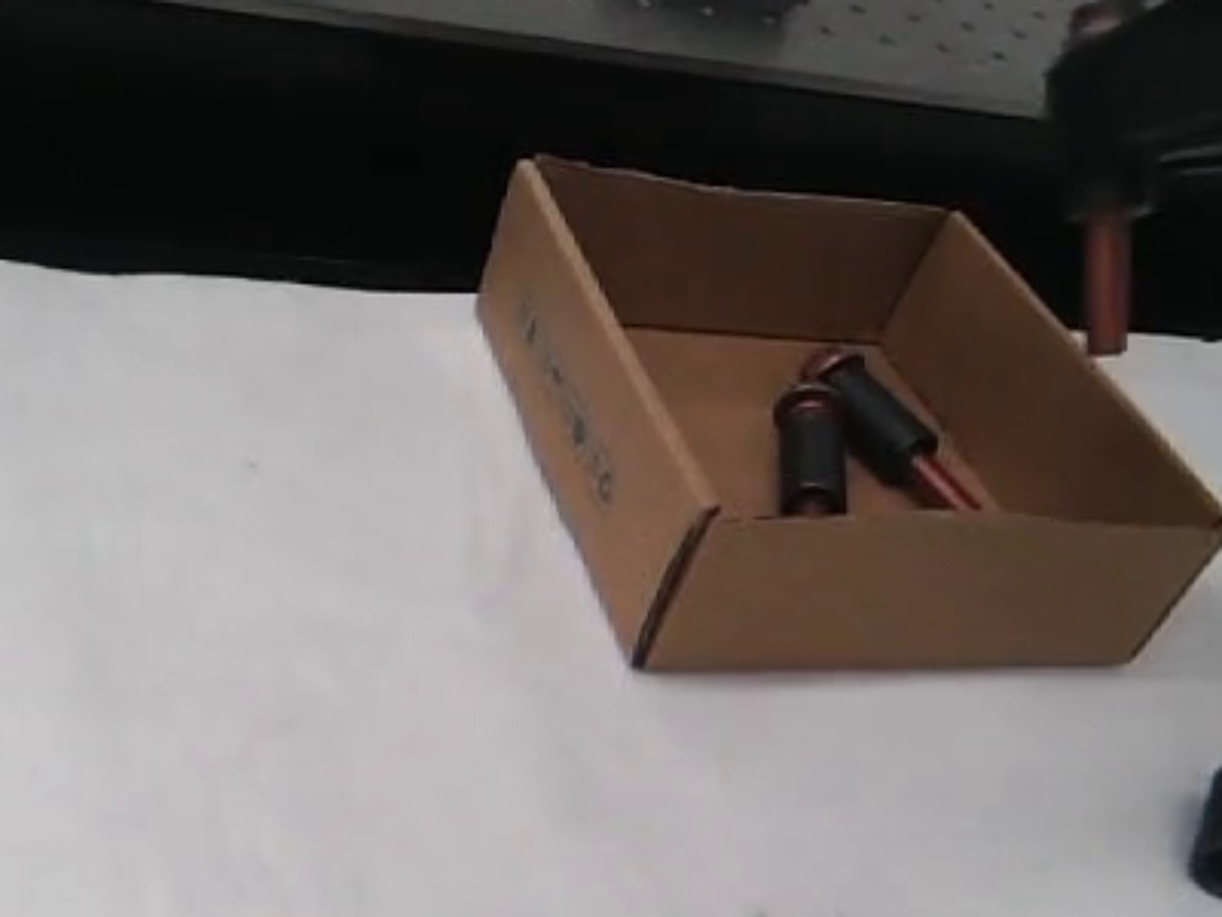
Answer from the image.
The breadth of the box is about 18.4 cm.
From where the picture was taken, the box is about 36.9 cm away.
